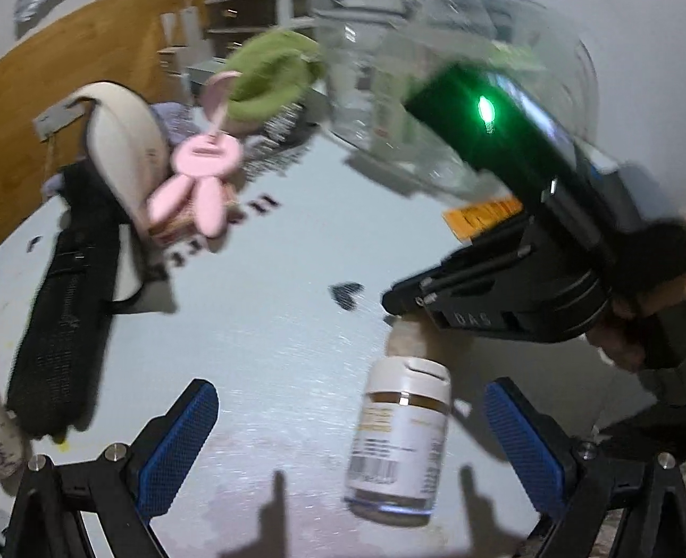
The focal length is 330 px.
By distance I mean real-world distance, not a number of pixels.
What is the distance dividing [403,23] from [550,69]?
1.273 feet

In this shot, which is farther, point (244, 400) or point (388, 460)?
point (244, 400)

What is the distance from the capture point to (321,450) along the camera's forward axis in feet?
0.569

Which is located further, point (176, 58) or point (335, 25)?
point (176, 58)

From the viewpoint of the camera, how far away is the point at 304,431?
181 millimetres

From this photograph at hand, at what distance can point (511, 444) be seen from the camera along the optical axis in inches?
3.20

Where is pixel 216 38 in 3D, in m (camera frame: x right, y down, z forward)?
(-0.327, -0.621, 0.628)

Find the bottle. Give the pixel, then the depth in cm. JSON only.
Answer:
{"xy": [400, 438], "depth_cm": 13.9}

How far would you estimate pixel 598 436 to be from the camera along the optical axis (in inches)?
6.20

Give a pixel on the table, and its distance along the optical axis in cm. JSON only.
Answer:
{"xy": [267, 340], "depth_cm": 21.9}

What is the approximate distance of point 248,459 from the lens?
0.170m

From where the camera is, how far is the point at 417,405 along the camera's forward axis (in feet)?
0.486

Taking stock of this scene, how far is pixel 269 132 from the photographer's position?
1.029ft

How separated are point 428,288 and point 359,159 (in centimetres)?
22.3

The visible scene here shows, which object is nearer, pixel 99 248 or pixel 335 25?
pixel 99 248

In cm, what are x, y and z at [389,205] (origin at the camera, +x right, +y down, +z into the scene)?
(4.3, -6.9, 29.8)

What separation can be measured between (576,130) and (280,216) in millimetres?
515

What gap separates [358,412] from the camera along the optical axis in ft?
0.614

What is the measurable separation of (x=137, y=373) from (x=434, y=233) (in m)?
0.266
